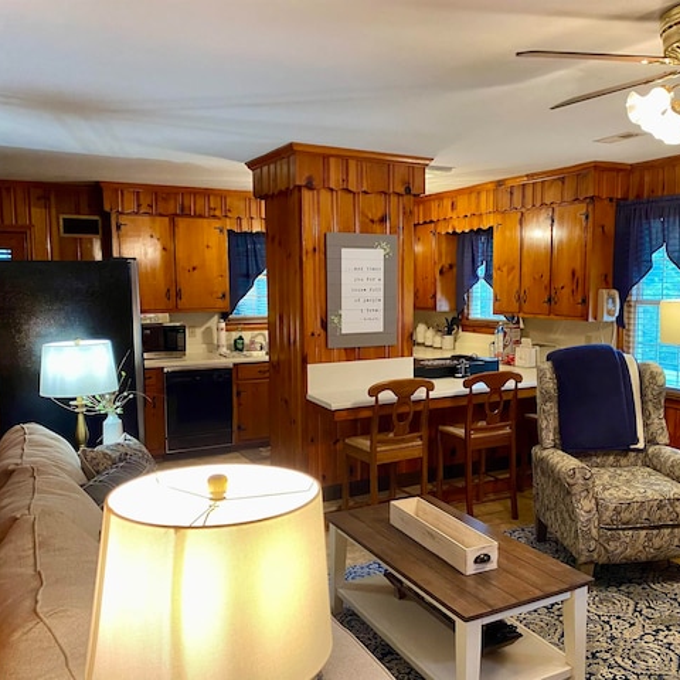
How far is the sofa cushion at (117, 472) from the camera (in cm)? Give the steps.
Edge pixels: (81, 487), (142, 444)
Real size ≈ 30.2 cm
Size in pixels = √((142 − 81)² + (487 − 444)²) = 75 px
Focal length ≈ 660 px
Distance = focal length × real size ÷ size in pixels = 660 × 30.2 ÷ 75 = 265.8 cm
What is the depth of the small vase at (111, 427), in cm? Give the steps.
Edge pixels: (112, 413), (112, 444)
Real size ≈ 15.9 cm
Size in pixels = 444 − 413 = 31 px
Distance = focal length × real size ÷ size in pixels = 660 × 15.9 ÷ 31 = 338.5 cm
